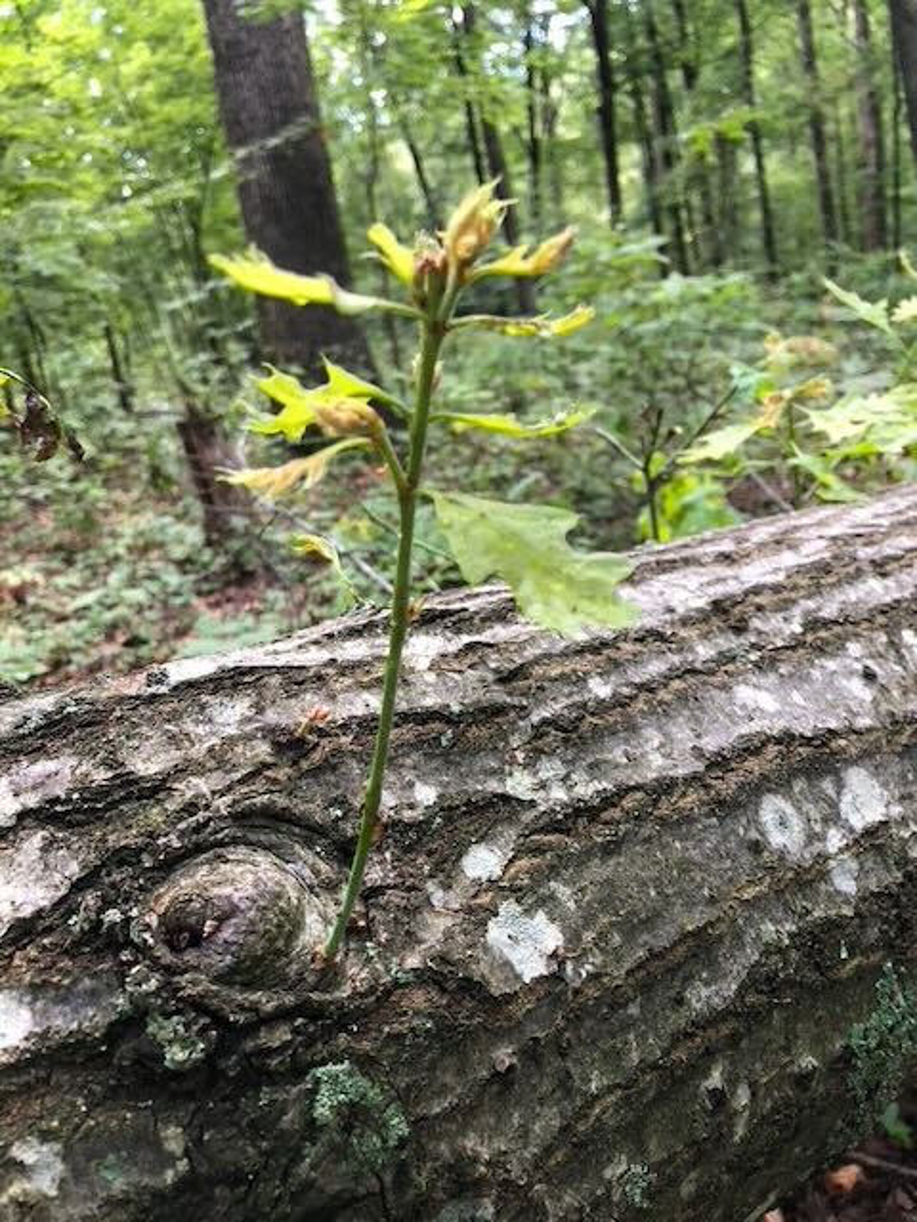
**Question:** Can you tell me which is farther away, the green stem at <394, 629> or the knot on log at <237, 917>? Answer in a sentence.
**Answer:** Seen from the camera, of the green stem at <394, 629> and the knot on log at <237, 917> the further one is the knot on log.

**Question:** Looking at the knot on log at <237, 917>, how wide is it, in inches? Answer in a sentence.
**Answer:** The estimated width of the knot on log at <237, 917> is 2.4 inches.

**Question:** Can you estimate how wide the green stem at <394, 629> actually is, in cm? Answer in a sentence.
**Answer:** To fit around the green stem at <394, 629>, the fingers should spread 0.5 centimetres.

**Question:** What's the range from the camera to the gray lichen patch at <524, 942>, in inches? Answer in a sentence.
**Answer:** Seen from the camera, the gray lichen patch at <524, 942> lies at a depth of 19.1 inches.

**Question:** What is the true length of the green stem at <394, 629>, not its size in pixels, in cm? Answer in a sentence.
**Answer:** The estimated length of the green stem at <394, 629> is 17.9 centimetres.

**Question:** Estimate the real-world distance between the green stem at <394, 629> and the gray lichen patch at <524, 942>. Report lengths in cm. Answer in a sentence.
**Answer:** The distance of the green stem at <394, 629> from the gray lichen patch at <524, 942> is about 16.8 centimetres.

